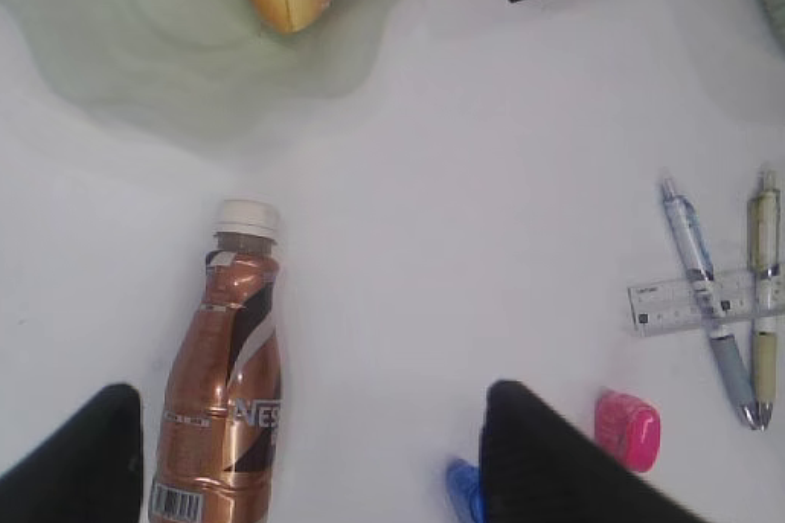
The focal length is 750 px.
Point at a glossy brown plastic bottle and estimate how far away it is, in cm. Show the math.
Position in the image: (224, 403)
Edges: (173, 366), (282, 383)
Apparent size = √((282 - 173)² + (383 - 366)²) = 110 px
Physical size ≈ 5.3 cm
Distance from the camera = focal length · physical size / apparent size = 750 · 5.3 / 110 = 36.1 cm
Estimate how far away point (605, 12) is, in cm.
44.6
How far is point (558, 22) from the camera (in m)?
0.443
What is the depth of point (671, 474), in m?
0.425
